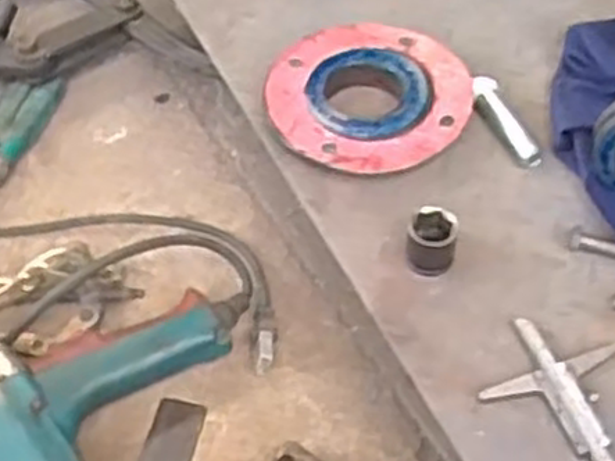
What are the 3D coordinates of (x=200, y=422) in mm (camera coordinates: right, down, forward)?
(-79, 142, 722)

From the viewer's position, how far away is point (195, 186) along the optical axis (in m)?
0.866

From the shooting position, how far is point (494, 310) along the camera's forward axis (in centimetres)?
65.3

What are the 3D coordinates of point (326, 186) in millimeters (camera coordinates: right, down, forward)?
(14, -32, 717)

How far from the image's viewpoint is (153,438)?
71.3 cm

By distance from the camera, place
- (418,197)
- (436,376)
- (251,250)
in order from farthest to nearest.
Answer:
(251,250) > (418,197) > (436,376)

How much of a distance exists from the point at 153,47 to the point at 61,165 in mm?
143

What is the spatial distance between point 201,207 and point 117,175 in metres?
0.087

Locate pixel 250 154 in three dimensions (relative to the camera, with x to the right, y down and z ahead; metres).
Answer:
(-0.052, -0.069, 0.885)

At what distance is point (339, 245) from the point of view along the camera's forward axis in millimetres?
689

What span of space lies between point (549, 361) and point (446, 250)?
104 mm

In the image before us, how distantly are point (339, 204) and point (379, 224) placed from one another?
34 millimetres

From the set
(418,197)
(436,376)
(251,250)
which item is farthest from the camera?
(251,250)

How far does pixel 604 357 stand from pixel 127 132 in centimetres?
48.5

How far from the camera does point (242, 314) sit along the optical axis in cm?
75.3

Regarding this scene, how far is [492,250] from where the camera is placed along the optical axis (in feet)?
2.231

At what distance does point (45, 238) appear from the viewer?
0.823m

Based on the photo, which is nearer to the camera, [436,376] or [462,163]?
[436,376]

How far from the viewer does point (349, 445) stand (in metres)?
0.709

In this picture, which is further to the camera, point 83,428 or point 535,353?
point 83,428

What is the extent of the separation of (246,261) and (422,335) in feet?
0.620

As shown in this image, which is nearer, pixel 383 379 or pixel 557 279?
pixel 557 279

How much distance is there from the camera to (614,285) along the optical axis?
65.8 centimetres
